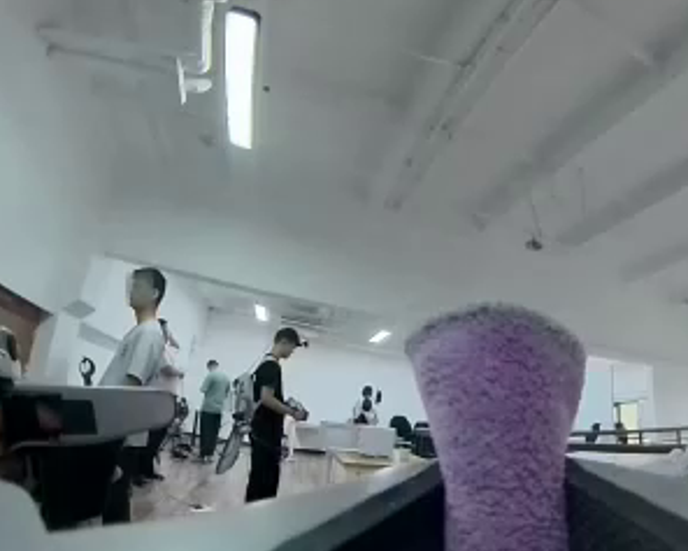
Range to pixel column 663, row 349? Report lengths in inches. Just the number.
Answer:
157.2
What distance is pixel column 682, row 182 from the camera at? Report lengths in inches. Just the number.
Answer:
94.5
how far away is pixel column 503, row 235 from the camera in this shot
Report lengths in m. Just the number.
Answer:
4.383
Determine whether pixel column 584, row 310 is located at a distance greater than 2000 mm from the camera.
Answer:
yes
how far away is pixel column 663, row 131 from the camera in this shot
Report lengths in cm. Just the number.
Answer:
215.6
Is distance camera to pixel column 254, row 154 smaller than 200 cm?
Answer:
no
